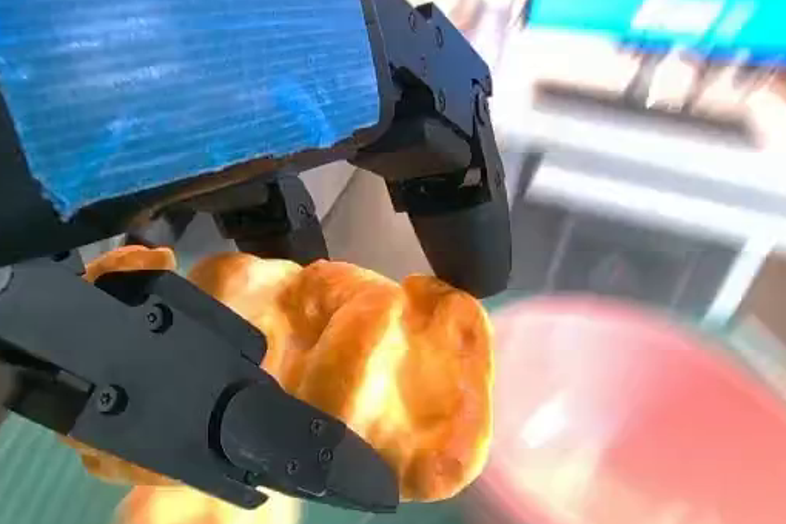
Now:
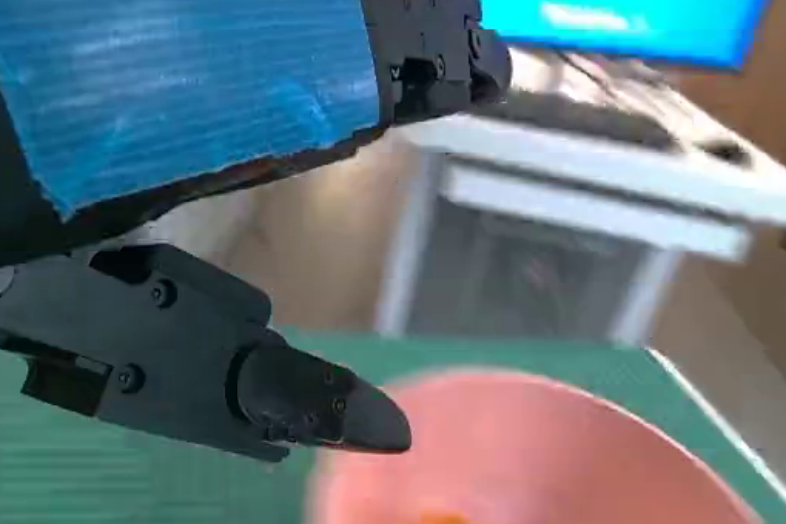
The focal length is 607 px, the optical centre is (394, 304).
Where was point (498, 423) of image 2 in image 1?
[583, 355]
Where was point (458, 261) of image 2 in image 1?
[538, 253]
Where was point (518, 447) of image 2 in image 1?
[600, 379]
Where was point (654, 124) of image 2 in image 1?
[743, 118]
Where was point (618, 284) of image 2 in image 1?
[701, 279]
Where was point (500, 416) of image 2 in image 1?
[584, 350]
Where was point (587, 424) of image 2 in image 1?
[665, 360]
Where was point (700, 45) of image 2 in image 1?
out of view
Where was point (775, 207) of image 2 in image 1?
out of view
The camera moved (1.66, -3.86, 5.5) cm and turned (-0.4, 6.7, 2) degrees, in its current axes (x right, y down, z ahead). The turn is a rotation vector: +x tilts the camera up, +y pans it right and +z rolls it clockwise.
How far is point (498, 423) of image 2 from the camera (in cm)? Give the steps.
Same point in image 1: (583, 355)
Lens distortion: small
Without the rotation = (583, 355) rotated by (0.4, -6.7, -2) degrees = (509, 344)
Shift in y = 344 − 423 = -79 px
Pixels from centre = 344 − 304 = 40 px
Depth = (focal length × move down − pixels from centre × move ahead) / shift = (607 × (-3.86) − 40 × 5.5) / (-79) = (-2343.02 − 220) / (-79) = -2563.02 / (-79) = 32.4 cm
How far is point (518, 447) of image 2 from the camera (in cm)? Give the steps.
Same point in image 1: (600, 379)
Lens distortion: small
Without the rotation = (600, 379) rotated by (0.4, -6.7, -2) degrees = (526, 367)
Shift in y = 367 − 447 = -80 px
Pixels from centre = 367 − 304 = 63 px
Depth = (focal length × move down − pixels from centre × move ahead) / shift = (607 × (-3.86) − 63 × 5.5) / (-80) = (-2343.02 − 346.5) / (-80) = -2689.52 / (-80) = 33.6 cm
